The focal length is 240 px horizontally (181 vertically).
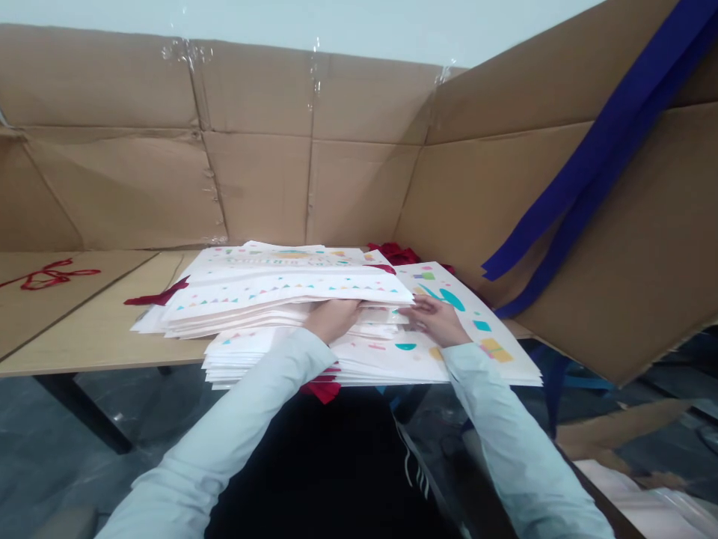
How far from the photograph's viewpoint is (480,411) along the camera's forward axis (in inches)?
13.46

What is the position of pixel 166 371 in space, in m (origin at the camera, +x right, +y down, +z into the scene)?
(-0.843, 0.603, 0.889)

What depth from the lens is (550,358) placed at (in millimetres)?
579

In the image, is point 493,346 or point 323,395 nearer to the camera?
point 323,395

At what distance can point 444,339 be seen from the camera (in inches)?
15.76

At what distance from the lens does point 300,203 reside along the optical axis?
754 mm

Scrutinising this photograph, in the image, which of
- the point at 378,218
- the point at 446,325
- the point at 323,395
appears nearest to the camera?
the point at 323,395

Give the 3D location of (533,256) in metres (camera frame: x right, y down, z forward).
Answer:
(0.322, -0.032, 0.535)

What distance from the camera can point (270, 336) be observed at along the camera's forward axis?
327 mm

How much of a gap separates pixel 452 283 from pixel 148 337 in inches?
25.45

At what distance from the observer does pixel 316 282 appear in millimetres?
384

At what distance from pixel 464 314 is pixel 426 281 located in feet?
0.471

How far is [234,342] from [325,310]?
14.6cm

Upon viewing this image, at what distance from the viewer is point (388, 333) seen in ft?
1.358

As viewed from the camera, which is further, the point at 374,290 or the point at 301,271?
the point at 301,271

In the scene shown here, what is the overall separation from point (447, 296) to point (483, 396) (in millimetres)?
264

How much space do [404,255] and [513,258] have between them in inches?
13.66

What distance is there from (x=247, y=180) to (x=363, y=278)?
0.556 m

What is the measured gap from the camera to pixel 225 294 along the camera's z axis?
362 millimetres

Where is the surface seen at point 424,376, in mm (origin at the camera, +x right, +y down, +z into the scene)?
(90, 204, 371)

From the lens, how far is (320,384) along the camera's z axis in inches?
12.80

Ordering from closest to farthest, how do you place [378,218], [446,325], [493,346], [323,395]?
[323,395], [446,325], [493,346], [378,218]
